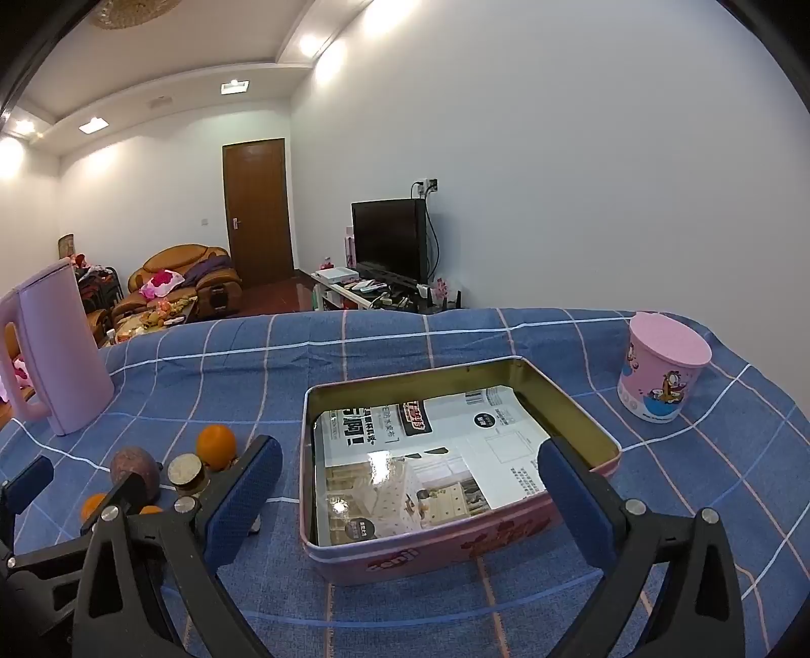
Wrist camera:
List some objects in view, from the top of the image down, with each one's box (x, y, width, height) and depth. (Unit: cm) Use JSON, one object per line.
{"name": "brown wooden door", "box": [223, 139, 71, 149], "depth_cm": 332.8}
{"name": "black flat-screen television", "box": [352, 198, 76, 89], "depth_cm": 170.6}
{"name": "brown leather sofa", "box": [112, 244, 130, 79], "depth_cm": 270.6}
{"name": "pink pillow", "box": [139, 270, 46, 30], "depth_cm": 247.3}
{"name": "white tv stand", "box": [310, 272, 62, 39], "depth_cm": 224.6}
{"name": "pink cup with lid", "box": [617, 312, 95, 111], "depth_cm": 21.0}
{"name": "pink rectangular tin box", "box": [299, 357, 322, 228], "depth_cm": 13.3}
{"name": "white printed package", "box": [314, 386, 235, 160], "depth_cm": 22.4}
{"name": "orange fruit", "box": [196, 425, 41, 46], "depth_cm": 21.1}

